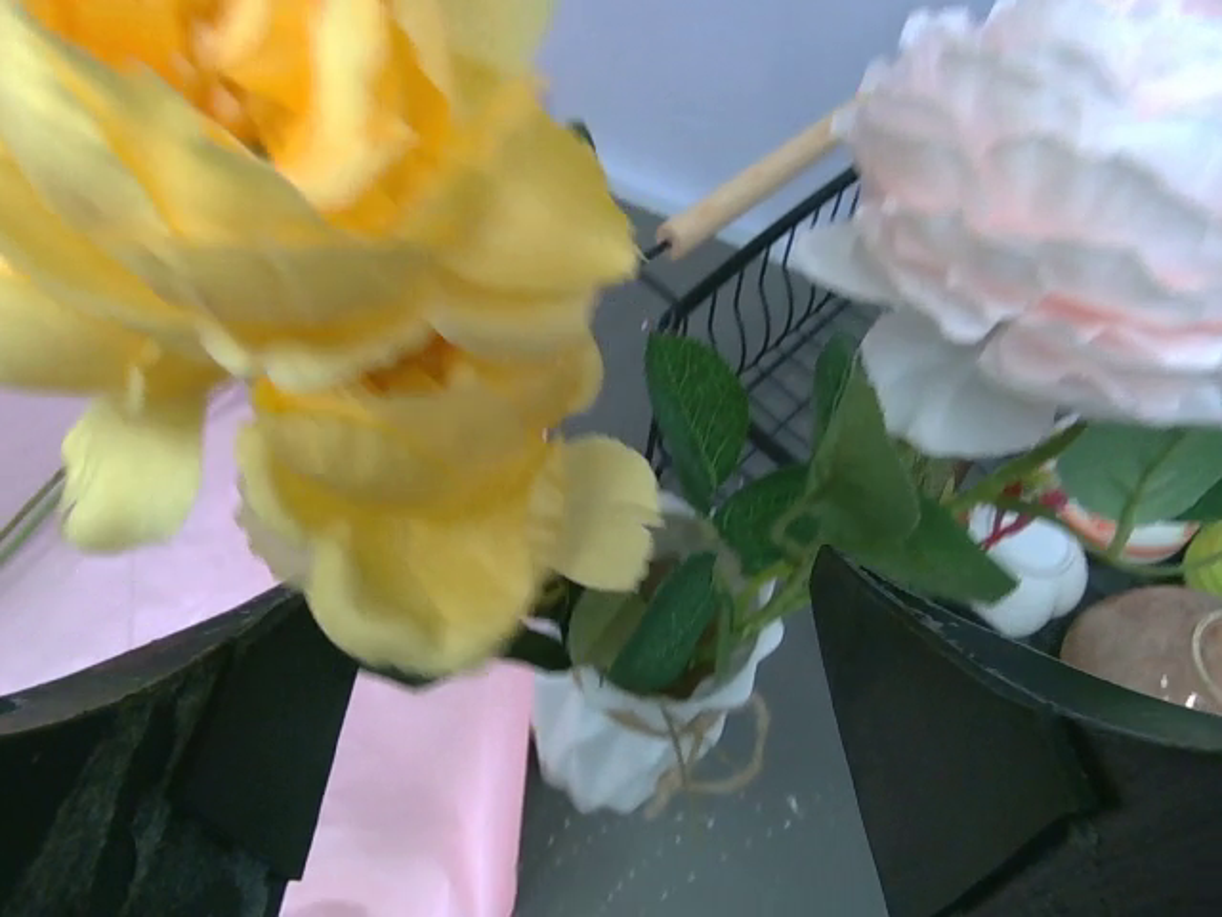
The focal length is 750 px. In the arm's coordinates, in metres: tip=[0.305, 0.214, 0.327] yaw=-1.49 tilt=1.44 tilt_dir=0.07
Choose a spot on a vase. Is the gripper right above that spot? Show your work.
Vase: pixel (615, 746)
Spot straight below the gripper: (578, 650)
Offset right in the image ≈ 0.016 m
Offset up in the image ≈ -0.009 m
Image right, in the arm's axes = (cos(yaw), sin(yaw)) = (cos(-1.49), sin(-1.49)) = (0.081, -0.997)
Image up, in the arm's axes = (-sin(yaw), cos(yaw)) = (0.997, 0.081)
Move = offset right · image right + offset up · image up = 0.016 · (0.081, -0.997) + (-0.009) · (0.997, 0.081) = (-0.008, -0.017) m
Goal = tip + move = (0.305, 0.214) + (-0.008, -0.017) = (0.297, 0.197) m
Distance to move = √((-0.008)² + (-0.017)²) = 0.019 m
Lined up (within 0.02 m)? 0.019 < 0.02, so yes
